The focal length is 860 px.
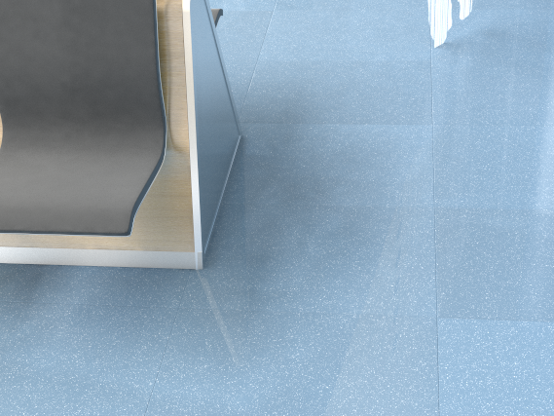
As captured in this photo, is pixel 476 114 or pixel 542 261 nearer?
pixel 542 261

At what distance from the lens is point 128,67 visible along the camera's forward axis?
242cm

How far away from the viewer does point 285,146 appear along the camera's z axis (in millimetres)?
3142

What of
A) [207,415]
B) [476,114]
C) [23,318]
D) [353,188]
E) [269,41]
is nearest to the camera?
[207,415]

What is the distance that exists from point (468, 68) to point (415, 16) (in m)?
0.54

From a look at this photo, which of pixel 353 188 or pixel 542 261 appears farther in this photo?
pixel 353 188

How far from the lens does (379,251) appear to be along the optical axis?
265 centimetres

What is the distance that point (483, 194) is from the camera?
2.83 m

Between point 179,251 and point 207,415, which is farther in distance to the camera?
point 179,251

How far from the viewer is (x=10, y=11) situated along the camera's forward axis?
7.95 ft

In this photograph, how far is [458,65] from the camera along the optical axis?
3511mm

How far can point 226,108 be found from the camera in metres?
2.95

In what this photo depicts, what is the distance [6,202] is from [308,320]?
88 centimetres

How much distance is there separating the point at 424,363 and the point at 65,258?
1.15m

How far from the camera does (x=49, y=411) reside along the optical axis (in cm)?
228

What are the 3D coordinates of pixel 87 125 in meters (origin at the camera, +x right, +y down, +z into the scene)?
(-0.55, -0.24, 2.53)

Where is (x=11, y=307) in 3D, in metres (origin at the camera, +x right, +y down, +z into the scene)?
(-0.78, 0.29, 2.59)

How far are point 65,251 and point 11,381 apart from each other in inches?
18.6

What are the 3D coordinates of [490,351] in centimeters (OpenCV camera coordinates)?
(57, 38, 231)

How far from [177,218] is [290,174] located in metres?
0.54

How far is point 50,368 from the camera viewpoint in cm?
239

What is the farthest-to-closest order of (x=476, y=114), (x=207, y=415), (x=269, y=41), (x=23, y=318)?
(x=269, y=41) → (x=476, y=114) → (x=23, y=318) → (x=207, y=415)

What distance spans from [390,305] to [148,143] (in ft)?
2.74
